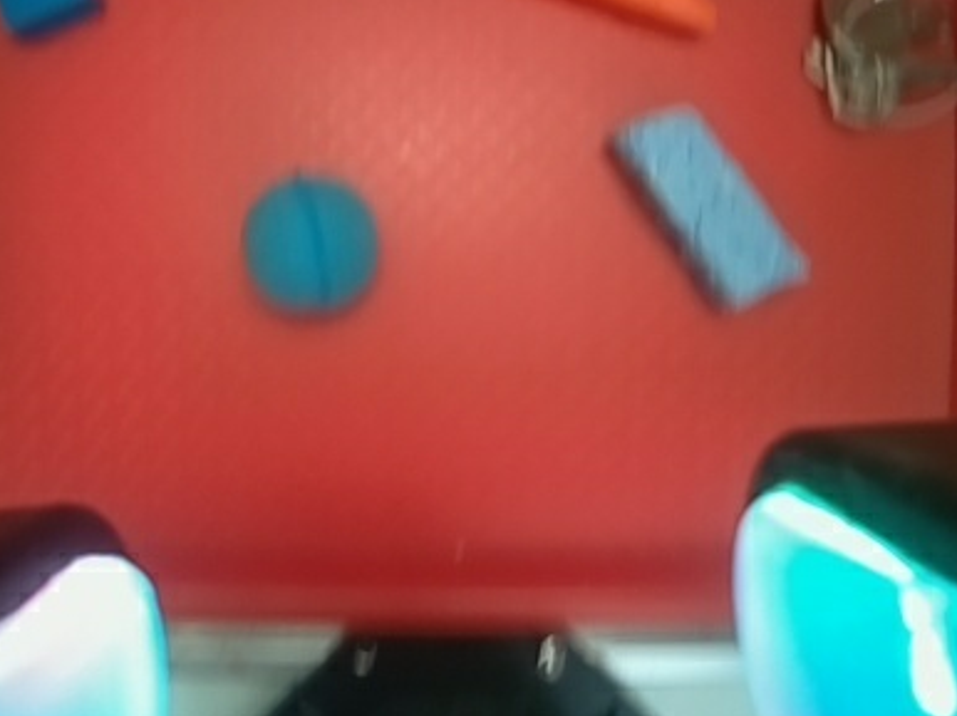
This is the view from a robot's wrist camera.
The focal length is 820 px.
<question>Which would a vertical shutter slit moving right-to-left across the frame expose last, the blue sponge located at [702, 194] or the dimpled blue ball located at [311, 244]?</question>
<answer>the dimpled blue ball</answer>
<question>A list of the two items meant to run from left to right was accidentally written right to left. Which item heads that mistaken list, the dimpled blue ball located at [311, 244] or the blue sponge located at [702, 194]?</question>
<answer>the blue sponge</answer>
